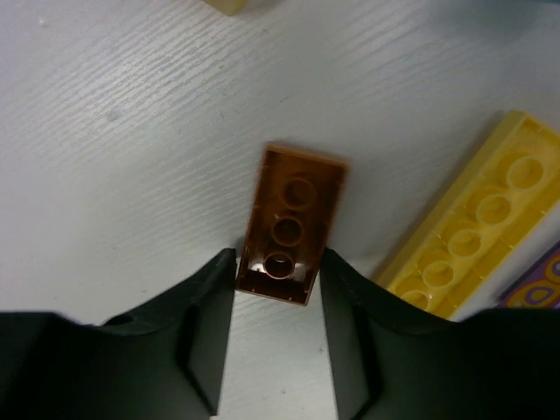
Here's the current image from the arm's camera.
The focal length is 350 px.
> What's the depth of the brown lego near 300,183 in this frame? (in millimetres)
134mm
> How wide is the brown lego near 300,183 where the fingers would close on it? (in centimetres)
3.2cm
